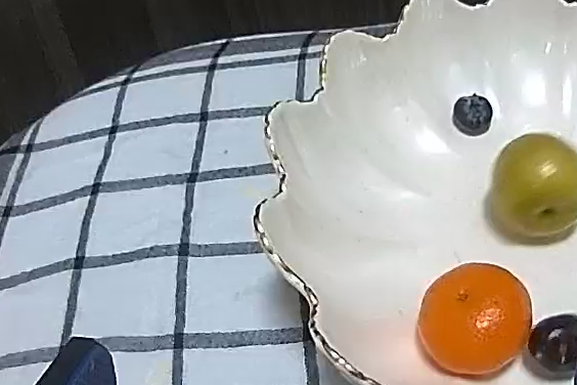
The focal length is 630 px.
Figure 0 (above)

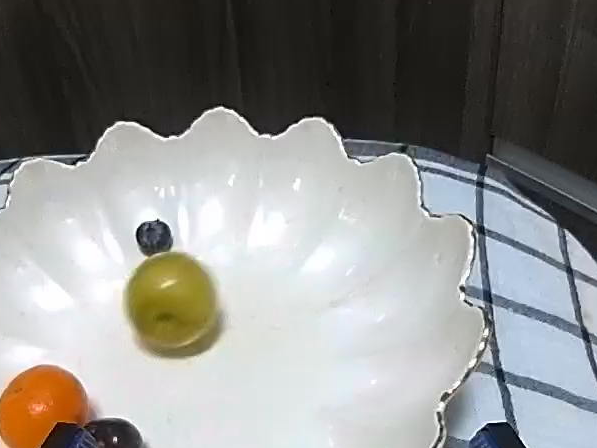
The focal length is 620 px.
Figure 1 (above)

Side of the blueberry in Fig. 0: right.
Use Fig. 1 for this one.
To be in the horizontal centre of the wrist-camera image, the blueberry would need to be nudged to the right.
